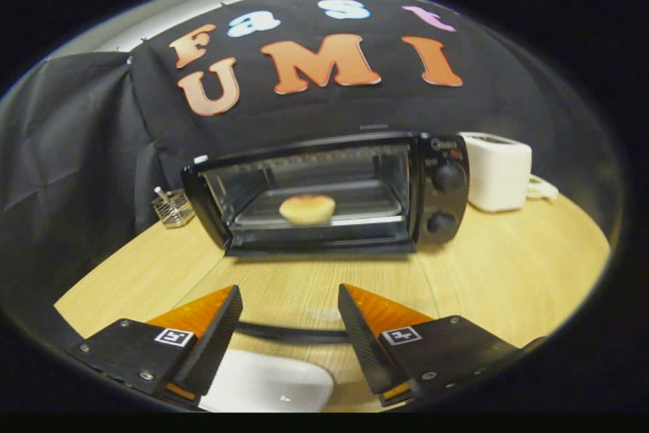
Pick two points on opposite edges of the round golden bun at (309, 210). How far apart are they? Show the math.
Physical size: about 7.0 cm
Opposite edges: (278, 210), (334, 210)
Size in pixels = 334 - 278 = 56 px
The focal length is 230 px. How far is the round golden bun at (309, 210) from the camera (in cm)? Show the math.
Distance = focal length * physical size / size in pixels = 230 * 7.0 / 56 = 28.8 cm
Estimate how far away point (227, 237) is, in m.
0.329
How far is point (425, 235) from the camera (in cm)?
23.5
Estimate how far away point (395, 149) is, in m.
0.214
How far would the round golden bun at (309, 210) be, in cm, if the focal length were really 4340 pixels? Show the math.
Distance = focal length * physical size / size in pixels = 4340 * 7.0 / 56 = 542.5 cm
